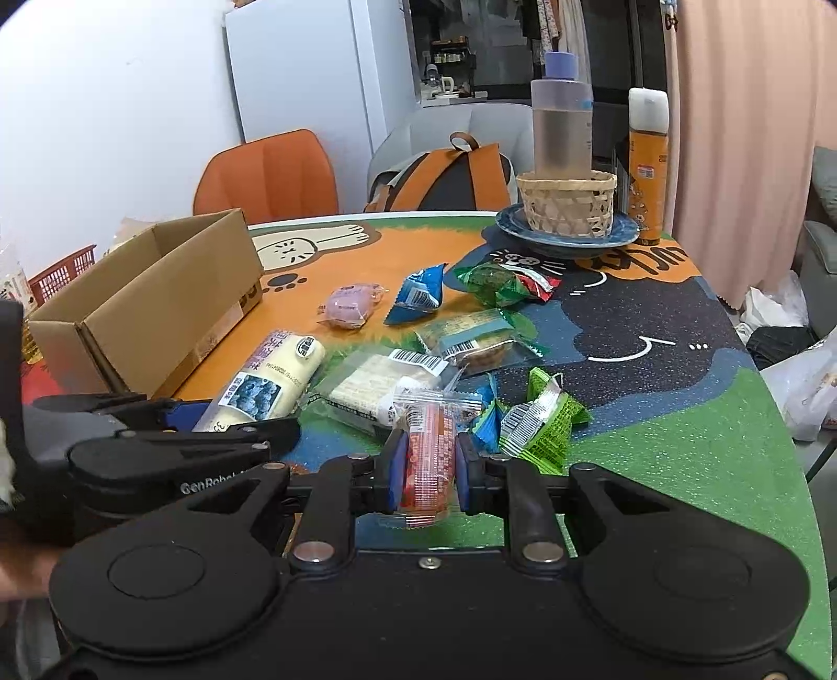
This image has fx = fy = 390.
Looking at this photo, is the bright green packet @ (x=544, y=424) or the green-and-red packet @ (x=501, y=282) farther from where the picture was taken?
the green-and-red packet
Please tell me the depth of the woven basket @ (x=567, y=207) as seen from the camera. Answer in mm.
about 354 millimetres
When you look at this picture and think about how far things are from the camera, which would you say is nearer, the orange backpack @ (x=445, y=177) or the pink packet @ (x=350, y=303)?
the pink packet
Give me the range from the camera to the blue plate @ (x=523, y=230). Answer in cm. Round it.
about 38 centimetres
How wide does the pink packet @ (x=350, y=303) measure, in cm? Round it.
about 5 centimetres
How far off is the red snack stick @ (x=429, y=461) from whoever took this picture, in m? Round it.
about 0.13 metres
